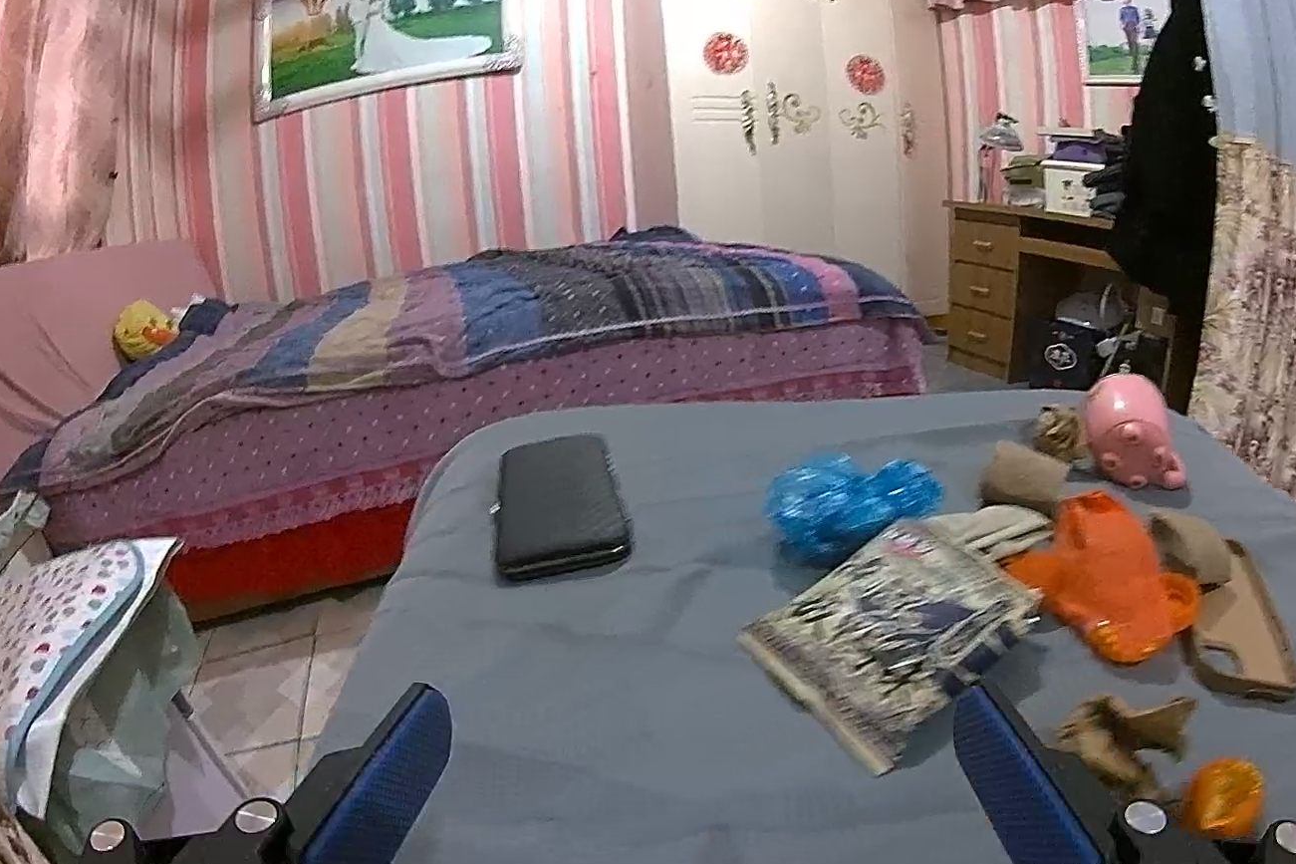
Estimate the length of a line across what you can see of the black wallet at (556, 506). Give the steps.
Real size: about 8.2 cm
Edges: (493, 519), (621, 494)
Size in the image = sqrt((621 - 493)^2 + (519 - 494)^2) = 130 px
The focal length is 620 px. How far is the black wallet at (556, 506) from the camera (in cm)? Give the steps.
Distance from the camera = focal length * real size / size in the image = 620 * 8.2 / 130 = 39.1 cm
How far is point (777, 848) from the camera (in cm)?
18.8
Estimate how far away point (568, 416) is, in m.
0.523
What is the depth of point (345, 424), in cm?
98.4
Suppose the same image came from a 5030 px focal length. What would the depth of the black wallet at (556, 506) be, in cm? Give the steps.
Distance from the camera = focal length * real size / size in the image = 5030 * 8.2 / 130 = 317.3 cm
